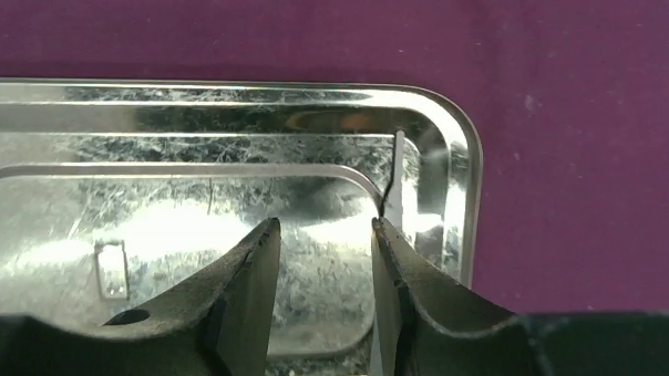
[request] How much further along its pointing direction must the tool tip go to reach the level of the tray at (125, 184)?
[reply] 27 millimetres
[request] Left or right of the gripper: the tray?
[reply] left
